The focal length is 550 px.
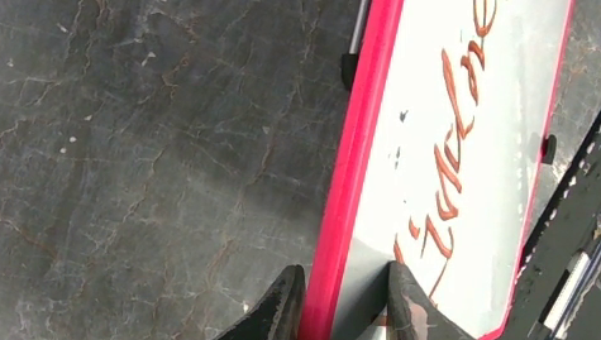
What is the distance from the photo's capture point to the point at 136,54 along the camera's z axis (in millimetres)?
305

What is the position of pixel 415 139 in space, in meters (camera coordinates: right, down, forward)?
(0.030, -0.008, 0.142)

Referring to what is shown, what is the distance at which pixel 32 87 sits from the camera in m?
0.288

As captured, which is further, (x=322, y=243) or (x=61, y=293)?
(x=61, y=293)

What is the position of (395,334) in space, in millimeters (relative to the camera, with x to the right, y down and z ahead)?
(18, 32, 102)

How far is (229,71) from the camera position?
32.3cm

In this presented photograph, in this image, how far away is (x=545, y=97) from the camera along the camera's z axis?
13.93 inches

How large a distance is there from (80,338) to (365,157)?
23.9cm

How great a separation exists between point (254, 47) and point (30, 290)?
0.582 ft

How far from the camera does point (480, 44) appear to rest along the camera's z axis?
0.184 m

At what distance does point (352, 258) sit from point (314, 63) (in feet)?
0.780

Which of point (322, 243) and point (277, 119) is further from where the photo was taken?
point (277, 119)

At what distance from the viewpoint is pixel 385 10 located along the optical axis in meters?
0.119

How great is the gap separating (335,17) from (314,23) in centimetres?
1.5

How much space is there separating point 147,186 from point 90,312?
7.3 cm

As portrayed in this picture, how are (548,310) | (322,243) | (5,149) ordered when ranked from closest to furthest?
(322,243) → (5,149) → (548,310)

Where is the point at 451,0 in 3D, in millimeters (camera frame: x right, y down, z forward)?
(41, -46, 149)

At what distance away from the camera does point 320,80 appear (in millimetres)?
343

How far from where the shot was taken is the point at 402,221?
0.145 metres

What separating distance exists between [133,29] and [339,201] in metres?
0.228

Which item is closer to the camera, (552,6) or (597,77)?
(552,6)

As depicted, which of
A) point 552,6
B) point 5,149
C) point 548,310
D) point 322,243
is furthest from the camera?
point 548,310

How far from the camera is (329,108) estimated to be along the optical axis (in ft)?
1.130
